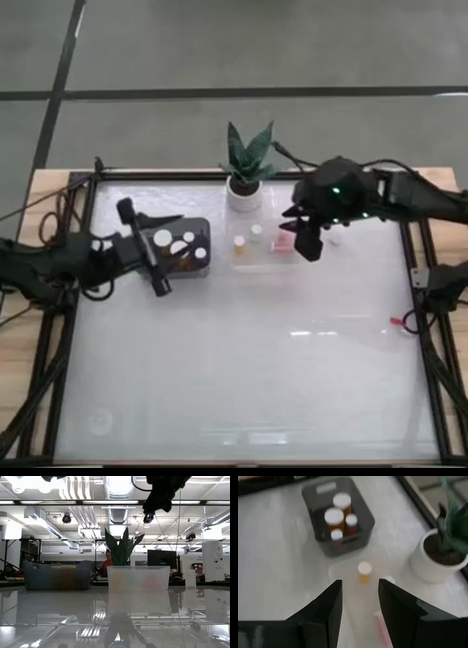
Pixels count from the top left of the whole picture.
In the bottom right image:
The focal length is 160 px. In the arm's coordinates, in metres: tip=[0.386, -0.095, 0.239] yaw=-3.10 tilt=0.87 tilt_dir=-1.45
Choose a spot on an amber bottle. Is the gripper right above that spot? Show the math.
Amber bottle: at (364, 573)
Going straight down, the gripper lands at: (365, 627)
Error right in the picture ≈ 0.003 m
Error up in the picture ≈ 0.091 m
Picture right, in the arm's axes = (cos(yaw), sin(yaw)) = (cos(-3.10), sin(-3.10)) = (-0.999, -0.042)
Picture up, in the arm's axes = (-sin(yaw), cos(yaw)) = (0.042, -0.999)
Move = error right × picture right + error up × picture up = 0.003 × (-0.999, -0.042) + 0.091 × (0.042, -0.999) = (0.001, -0.091) m
Goal = tip + move = (0.386, -0.095) + (0.001, -0.091) = (0.387, -0.186) m
Length of the move = √(0.001² + (-0.091)²) = 0.091 m
Lined up (within 0.02 m)? 0.091 ≥ 0.02, so no
